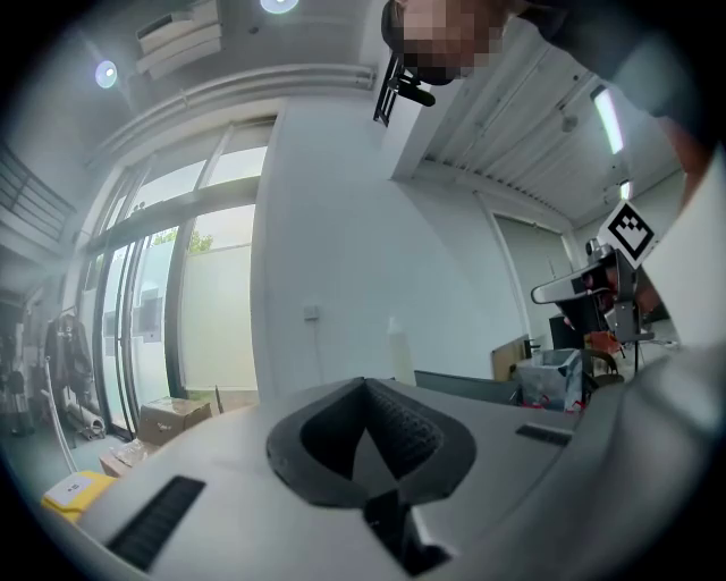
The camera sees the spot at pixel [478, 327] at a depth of 1.2 metres.
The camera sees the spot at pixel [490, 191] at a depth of 1.7 metres.
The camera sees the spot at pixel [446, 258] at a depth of 1.3 metres.
